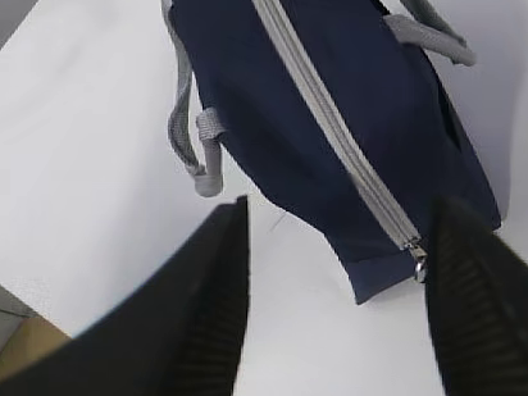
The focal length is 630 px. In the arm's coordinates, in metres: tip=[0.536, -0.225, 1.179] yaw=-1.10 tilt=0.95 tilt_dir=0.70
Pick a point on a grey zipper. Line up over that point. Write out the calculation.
Grey zipper: at (317, 105)
Going straight down, the gripper lands at: (487, 388)
Offset right in the image ≈ -0.061 m
Offset up in the image ≈ 0.132 m
Image right, in the arm's axes = (cos(yaw), sin(yaw)) = (cos(-1.10), sin(-1.10)) = (0.454, -0.891)
Image up, in the arm's axes = (-sin(yaw), cos(yaw)) = (0.891, 0.454)
Move = offset right * image right + offset up * image up = -0.061 * (0.454, -0.891) + 0.132 * (0.891, 0.454) = (0.090, 0.114) m
Target = tip + move = (0.536, -0.225) + (0.090, 0.114) = (0.626, -0.111) m
Length of the move = sqrt(0.090^2 + 0.114^2) = 0.145 m
Lined up already (within 0.02 m)? 0.145 >= 0.02, so no
